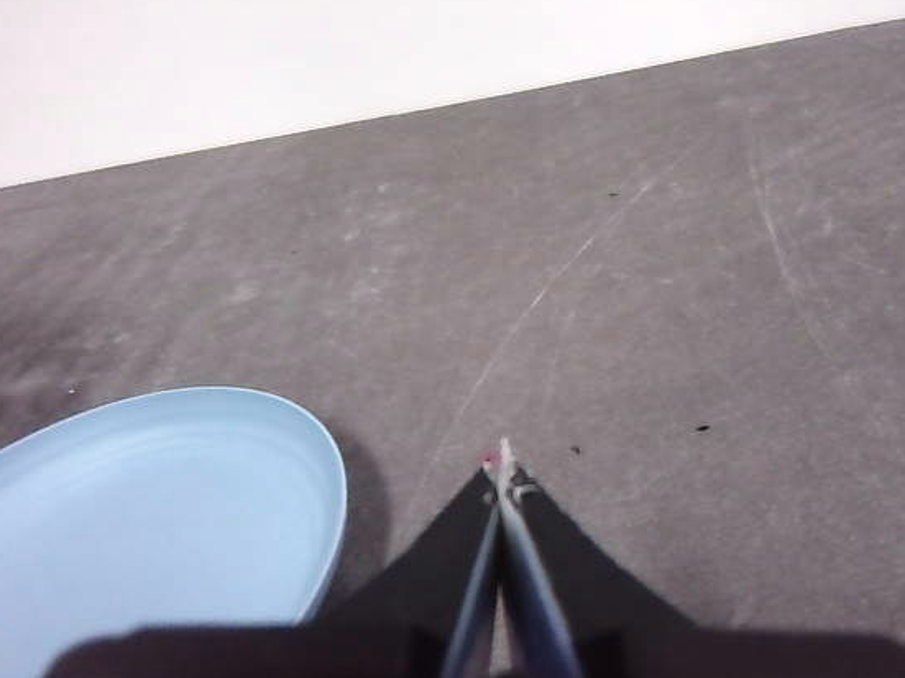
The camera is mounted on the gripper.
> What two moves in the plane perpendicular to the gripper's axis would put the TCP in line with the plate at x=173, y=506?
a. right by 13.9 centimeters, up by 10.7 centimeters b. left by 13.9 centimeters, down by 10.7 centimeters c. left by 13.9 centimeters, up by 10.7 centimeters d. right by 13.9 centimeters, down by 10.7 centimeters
b.
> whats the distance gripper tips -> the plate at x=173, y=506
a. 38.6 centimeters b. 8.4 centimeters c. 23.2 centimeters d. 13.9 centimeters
c.
